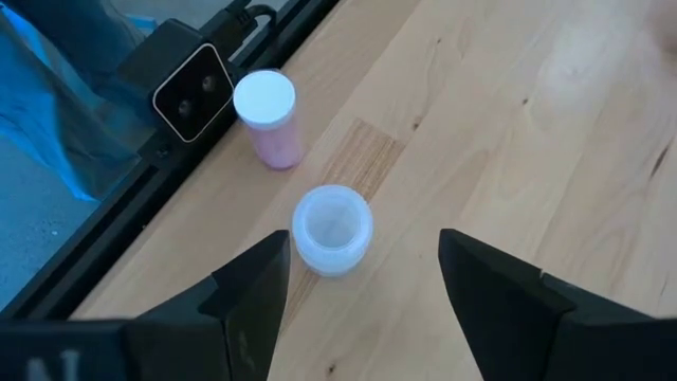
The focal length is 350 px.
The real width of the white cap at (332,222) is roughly 1.2 inches.
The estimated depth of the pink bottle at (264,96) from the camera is 5.8 inches.
